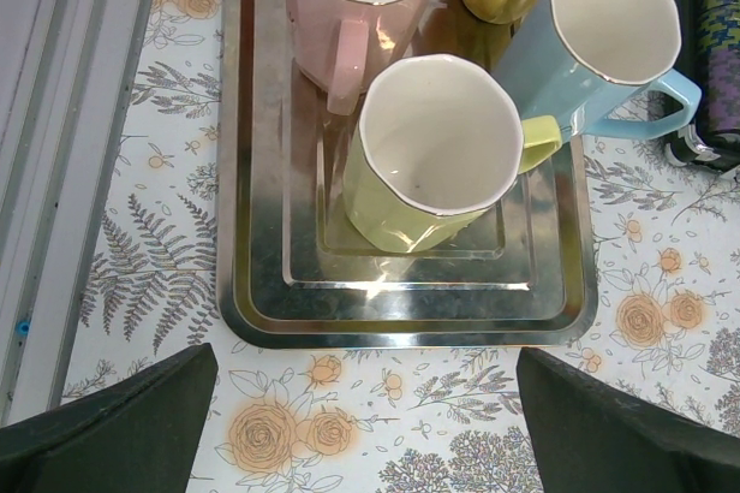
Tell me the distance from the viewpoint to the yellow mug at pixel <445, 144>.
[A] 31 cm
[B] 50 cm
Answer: [A]
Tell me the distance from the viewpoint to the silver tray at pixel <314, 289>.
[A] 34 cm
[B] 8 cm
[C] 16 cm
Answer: [A]
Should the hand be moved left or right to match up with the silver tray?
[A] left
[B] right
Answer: [A]
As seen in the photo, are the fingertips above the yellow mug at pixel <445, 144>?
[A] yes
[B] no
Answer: [B]
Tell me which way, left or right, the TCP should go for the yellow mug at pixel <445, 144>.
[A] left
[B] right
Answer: [B]
